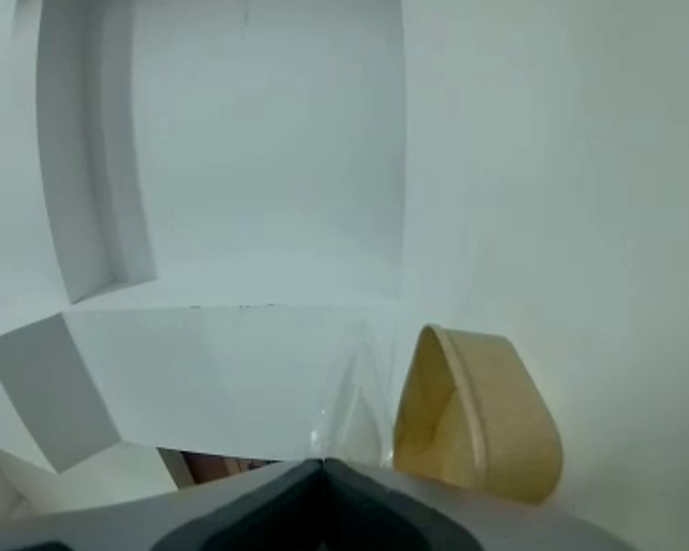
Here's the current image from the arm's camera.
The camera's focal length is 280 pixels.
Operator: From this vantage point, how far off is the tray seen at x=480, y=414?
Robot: Roughly 10.0cm from the viewpoint.
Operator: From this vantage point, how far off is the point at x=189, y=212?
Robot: Roughly 59.3cm from the viewpoint.
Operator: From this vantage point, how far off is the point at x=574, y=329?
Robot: Roughly 10.0cm from the viewpoint.
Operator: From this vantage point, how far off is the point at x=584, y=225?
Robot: Roughly 9.8cm from the viewpoint.
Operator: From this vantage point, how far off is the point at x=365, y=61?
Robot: Roughly 51.6cm from the viewpoint.
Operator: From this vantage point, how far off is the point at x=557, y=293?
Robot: Roughly 11.3cm from the viewpoint.
